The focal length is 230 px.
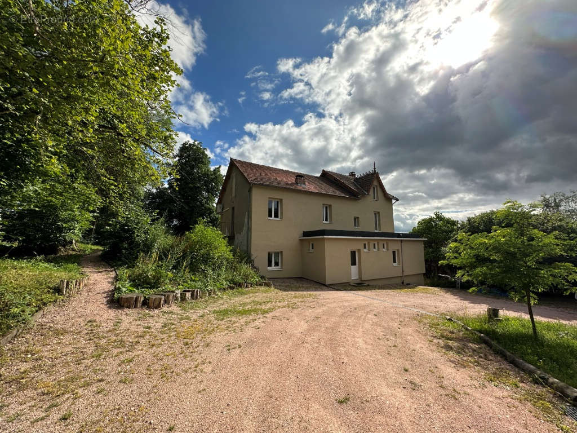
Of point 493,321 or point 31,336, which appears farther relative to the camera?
point 493,321

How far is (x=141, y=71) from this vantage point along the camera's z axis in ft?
20.6

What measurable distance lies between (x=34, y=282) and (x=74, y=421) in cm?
527

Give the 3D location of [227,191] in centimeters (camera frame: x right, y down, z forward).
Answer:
(-544, -220, 2102)

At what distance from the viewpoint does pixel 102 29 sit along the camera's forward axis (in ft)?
17.1

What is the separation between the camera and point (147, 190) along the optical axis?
24609mm

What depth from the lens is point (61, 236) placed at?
10.6 m

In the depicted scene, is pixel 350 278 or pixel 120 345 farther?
pixel 350 278

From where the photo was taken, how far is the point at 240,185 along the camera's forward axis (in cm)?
1842

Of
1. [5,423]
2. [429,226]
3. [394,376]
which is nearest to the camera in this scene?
[5,423]

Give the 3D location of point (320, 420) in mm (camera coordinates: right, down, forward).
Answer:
(420, 2648, 3033)

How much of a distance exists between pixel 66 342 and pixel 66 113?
5.14 m

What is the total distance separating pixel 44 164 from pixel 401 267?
21408 millimetres

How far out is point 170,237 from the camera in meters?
12.6

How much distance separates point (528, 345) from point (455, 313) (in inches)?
120

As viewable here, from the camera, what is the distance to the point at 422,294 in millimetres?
13695

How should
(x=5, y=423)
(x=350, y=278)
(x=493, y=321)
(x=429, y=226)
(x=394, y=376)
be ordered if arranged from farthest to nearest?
(x=429, y=226), (x=350, y=278), (x=493, y=321), (x=394, y=376), (x=5, y=423)

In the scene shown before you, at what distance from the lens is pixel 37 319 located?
532 cm

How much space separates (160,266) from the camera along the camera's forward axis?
33.4 feet

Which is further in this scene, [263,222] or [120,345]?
[263,222]

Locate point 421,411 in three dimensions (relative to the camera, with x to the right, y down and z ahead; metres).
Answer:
(1.87, 2.73, 3.28)

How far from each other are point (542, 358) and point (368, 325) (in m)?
3.69

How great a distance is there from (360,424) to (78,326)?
623cm
